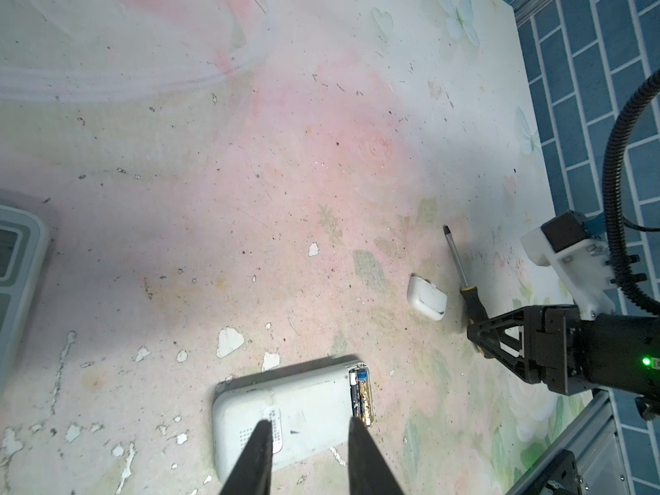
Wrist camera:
[request] The batteries at (363, 397) — depth?
[reply] Roughly 23.3 centimeters.
[request] The white remote at (286, 411) — depth?
[reply] Roughly 19.0 centimeters.
[request] Pixel (267, 124) — depth?
[reply] Roughly 24.5 centimeters.
[request] Pixel (386, 317) — depth?
[reply] Roughly 28.1 centimeters.
[request] Pixel (571, 357) — depth?
[reply] Roughly 24.5 centimeters.
